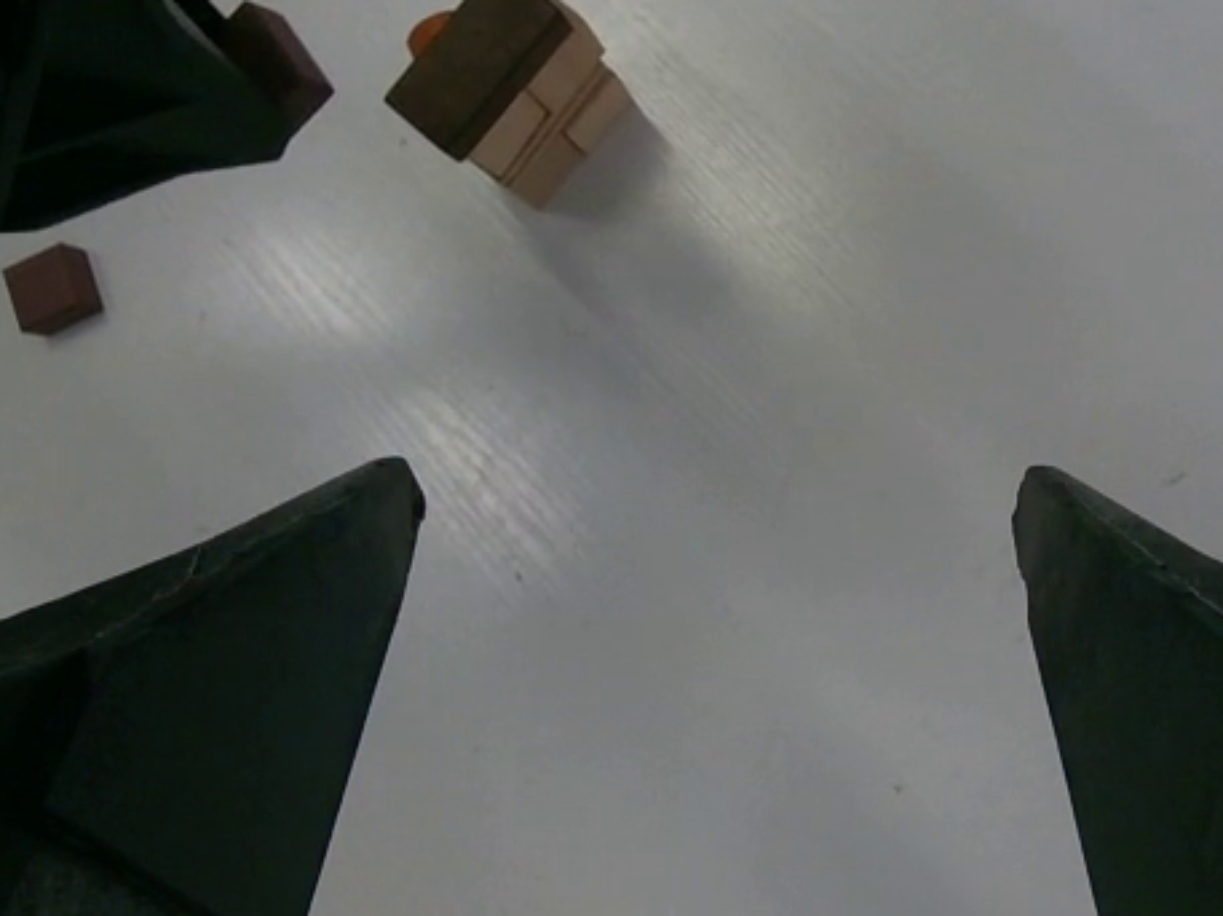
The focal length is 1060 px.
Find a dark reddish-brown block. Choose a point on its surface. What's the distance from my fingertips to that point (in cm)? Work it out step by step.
Where the fingertips would meet: at (711, 486), depth ≈ 14.9 cm
Dark reddish-brown block: at (52, 287), depth ≈ 44.0 cm
Forward = object depth - fingertip depth = 44.0 - 14.9 = 29.1 cm
Right of the fingertips ≈ -28.9 cm
Down from the fingertips ≈ -4.7 cm
Distance = √(forward² + right² + down²) = √(29.1² + (-28.9)² + (-4.7)²) = 41.3 cm
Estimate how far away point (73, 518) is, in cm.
44.1
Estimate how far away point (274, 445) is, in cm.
43.2
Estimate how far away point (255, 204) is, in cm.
44.4
